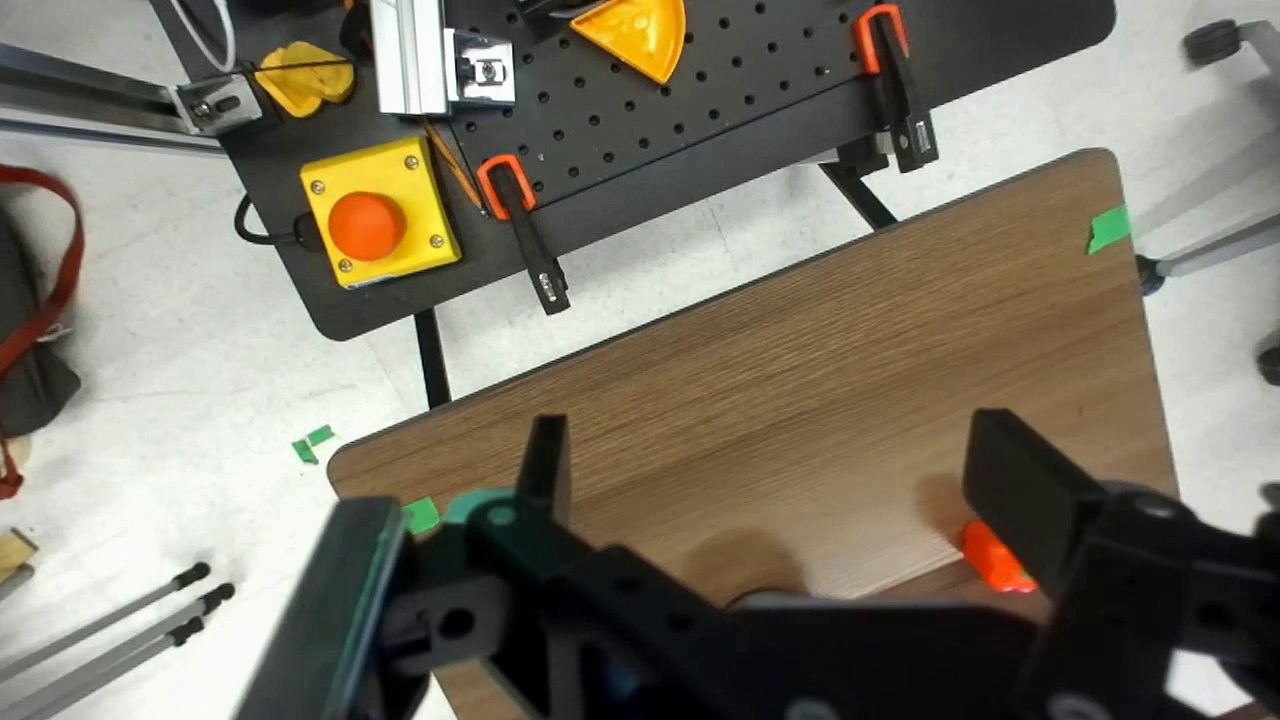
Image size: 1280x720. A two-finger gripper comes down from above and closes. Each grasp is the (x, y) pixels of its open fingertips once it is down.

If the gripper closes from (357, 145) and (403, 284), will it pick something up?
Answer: Yes

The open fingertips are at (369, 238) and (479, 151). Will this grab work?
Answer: No

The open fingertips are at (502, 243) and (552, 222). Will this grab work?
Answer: Yes

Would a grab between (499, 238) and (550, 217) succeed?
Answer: Yes

